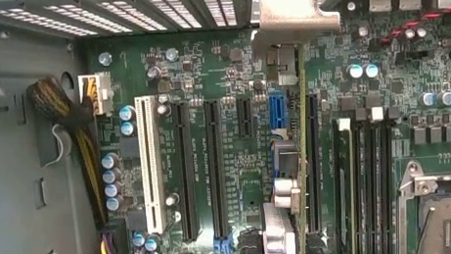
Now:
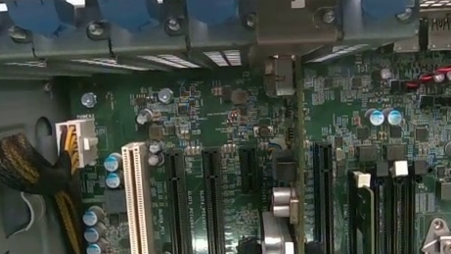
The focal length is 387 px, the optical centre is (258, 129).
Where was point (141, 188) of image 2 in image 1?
[151, 135]
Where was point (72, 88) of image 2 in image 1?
[90, 50]
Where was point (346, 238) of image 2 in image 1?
[332, 180]
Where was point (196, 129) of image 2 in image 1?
[198, 84]
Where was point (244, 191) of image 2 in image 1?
[240, 137]
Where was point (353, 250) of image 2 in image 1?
[338, 190]
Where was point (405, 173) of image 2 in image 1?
[381, 117]
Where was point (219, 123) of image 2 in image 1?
[219, 78]
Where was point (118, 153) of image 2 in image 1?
[131, 105]
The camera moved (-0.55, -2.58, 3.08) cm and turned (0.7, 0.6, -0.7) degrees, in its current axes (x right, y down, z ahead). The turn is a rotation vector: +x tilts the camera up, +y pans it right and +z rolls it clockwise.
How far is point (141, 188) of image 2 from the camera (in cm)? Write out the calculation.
Same point in image 1: (151, 135)
Lens distortion: small
Without the rotation = (151, 135) rotated by (-0.7, -0.6, 0.7) degrees = (147, 138)
Disparity in y = 138 − 188 = -50 px
Pixels from centre = 138 − 129 = 9 px
Depth = (focal length × move down − pixels from centre × move ahead) / disparity = (387 × (-2.58) − 9 × 3.08) / (-50) = (-998.46 − 27.72) / (-50) = -1026.18 / (-50) = 20.5 cm
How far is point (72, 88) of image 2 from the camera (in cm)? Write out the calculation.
Same point in image 1: (90, 50)
Lens distortion: small
Without the rotation = (90, 50) rotated by (-0.7, -0.6, 0.7) degrees = (87, 52)
Disparity in y = 52 − 88 = -36 px
Pixels from centre = 52 − 129 = -77 px
Depth = (focal length × move down − pixels from centre × move ahead) / disparity = (387 × (-2.58) − (-77) × 3.08) / (-36) = (-998.46 − (-237.16)) / (-36) = -761.3 / (-36) = 21.1 cm
